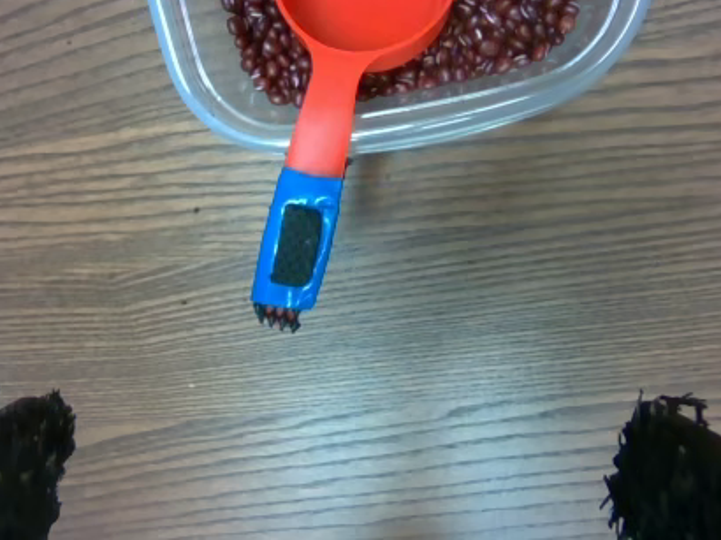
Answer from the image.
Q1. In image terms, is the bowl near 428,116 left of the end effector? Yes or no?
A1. no

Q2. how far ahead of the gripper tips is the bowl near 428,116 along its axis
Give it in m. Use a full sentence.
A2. Along where the gripper points, the separation between its tips and the bowl near 428,116 is 0.118 m.

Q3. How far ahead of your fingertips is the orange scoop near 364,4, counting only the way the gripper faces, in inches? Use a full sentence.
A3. The gripper's remaining advance to be level with the orange scoop near 364,4 is 5.6 in.

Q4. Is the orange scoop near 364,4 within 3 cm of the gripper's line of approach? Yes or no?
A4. no

